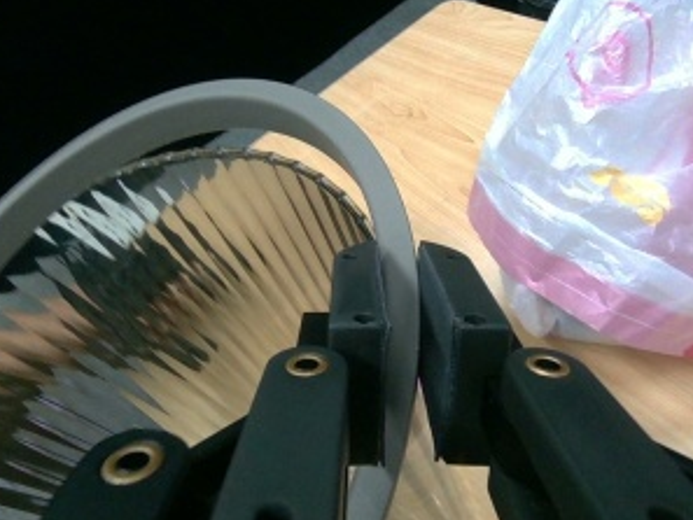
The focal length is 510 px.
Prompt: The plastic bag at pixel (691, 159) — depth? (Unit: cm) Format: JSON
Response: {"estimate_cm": 25.9}

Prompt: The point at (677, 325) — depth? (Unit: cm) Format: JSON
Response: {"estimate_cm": 25.7}

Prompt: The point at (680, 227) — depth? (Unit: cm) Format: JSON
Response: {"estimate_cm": 24.5}

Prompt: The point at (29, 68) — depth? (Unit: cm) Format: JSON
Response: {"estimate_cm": 104.8}

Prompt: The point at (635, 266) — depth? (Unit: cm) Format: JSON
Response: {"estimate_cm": 25.1}

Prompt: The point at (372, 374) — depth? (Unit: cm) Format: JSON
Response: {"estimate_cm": 8.0}

